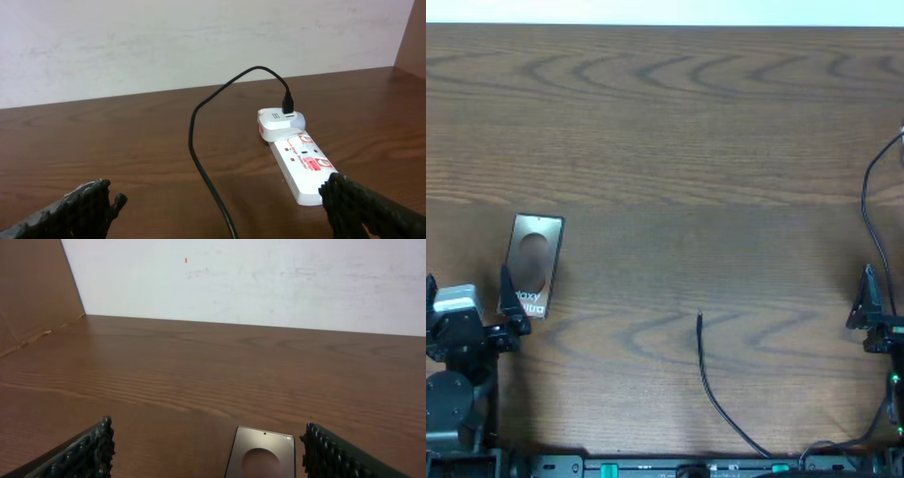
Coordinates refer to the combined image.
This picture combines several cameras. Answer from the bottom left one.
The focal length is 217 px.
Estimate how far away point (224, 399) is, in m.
0.352
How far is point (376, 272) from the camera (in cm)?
49.4
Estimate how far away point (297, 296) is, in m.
0.549
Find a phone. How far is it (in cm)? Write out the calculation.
Location: (261, 451)
Edge pixels: (231, 452), (295, 452)
Span in the image = 295 - 231 = 64 px
Real span ≈ 7.8 cm
Depth = focal length * real span / span in the image = 217 * 7.8 / 64 = 26.4 cm
